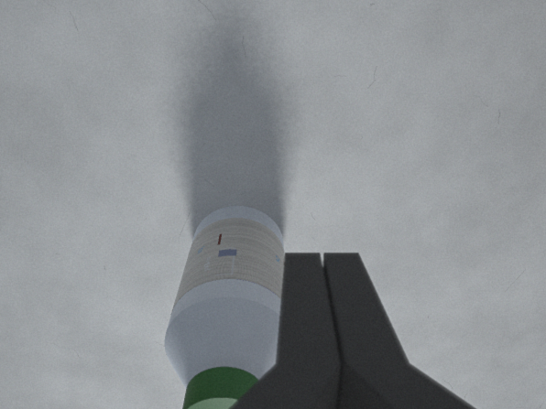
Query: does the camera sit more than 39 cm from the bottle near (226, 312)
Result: no
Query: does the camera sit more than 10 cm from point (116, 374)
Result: yes
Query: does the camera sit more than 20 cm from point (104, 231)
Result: yes
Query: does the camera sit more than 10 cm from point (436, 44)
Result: yes
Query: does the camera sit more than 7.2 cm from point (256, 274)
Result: yes
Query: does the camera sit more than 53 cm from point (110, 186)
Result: no
